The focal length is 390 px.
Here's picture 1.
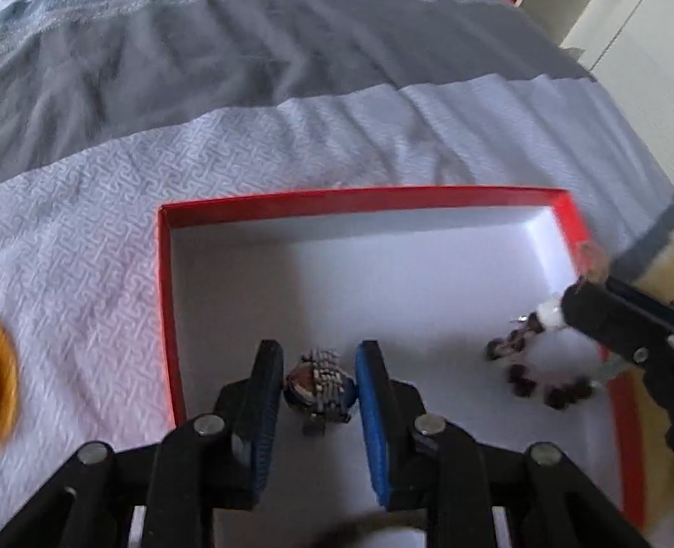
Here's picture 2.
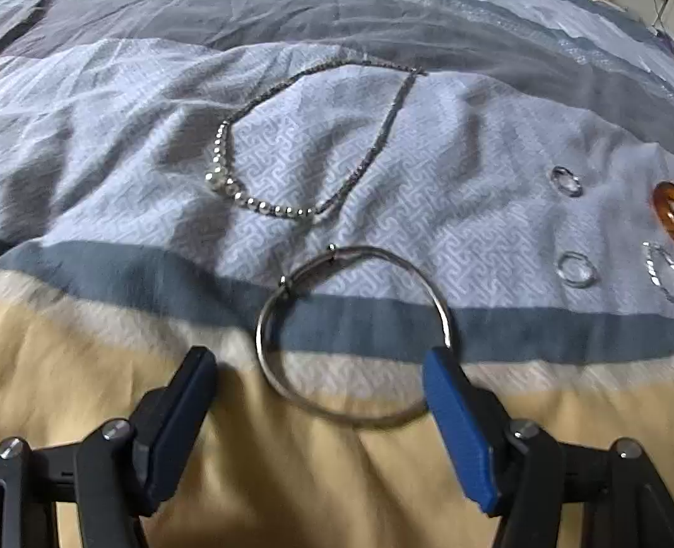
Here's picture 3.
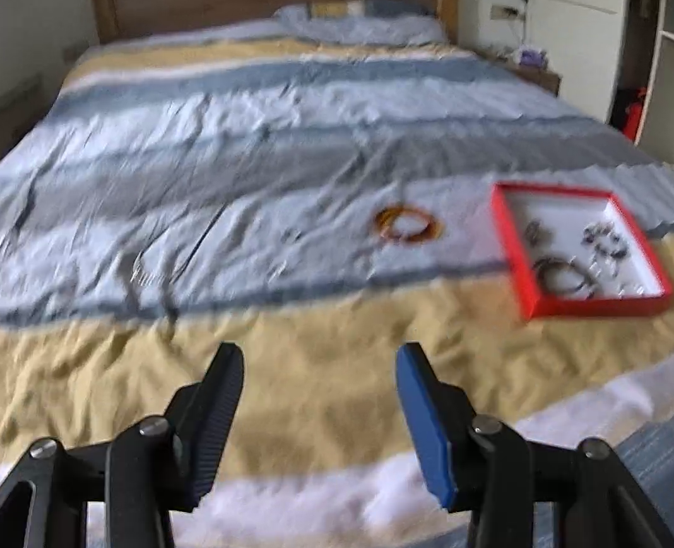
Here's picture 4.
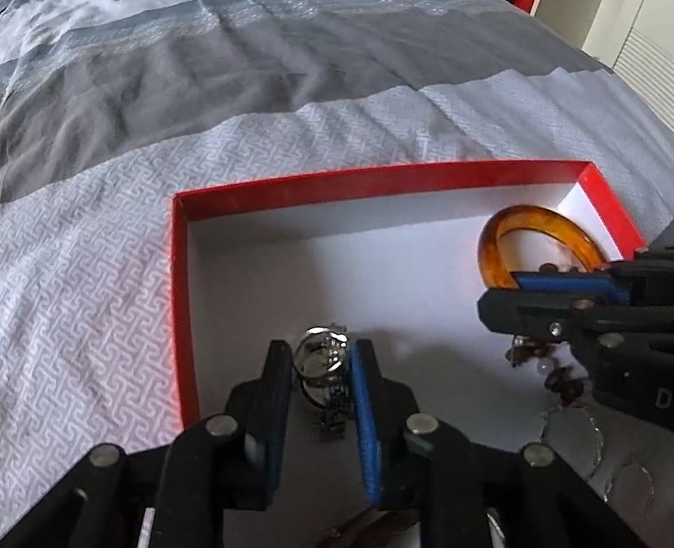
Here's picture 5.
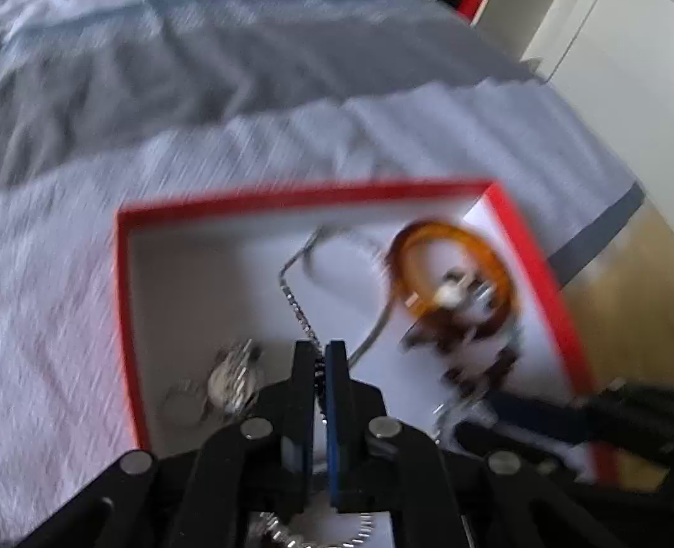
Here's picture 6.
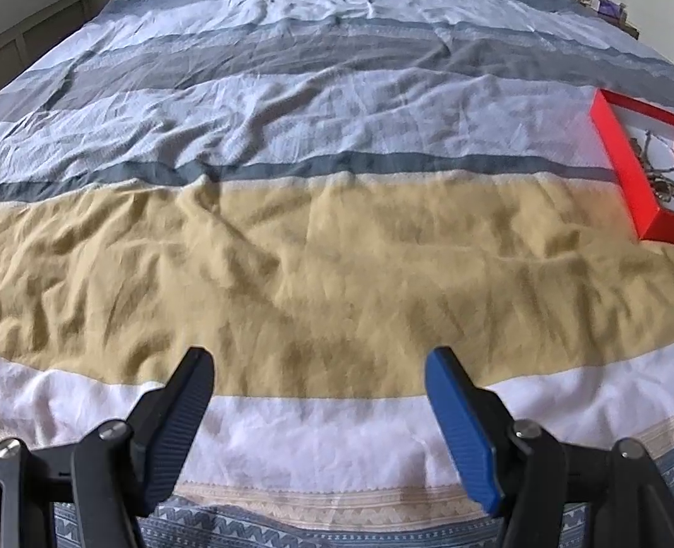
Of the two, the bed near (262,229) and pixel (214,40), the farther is pixel (214,40).
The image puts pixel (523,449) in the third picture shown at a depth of 70 mm.
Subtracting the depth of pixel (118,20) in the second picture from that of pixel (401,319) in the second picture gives -101 mm.
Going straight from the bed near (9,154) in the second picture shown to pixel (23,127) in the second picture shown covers 25 mm.
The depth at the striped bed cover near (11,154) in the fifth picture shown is 173 mm.
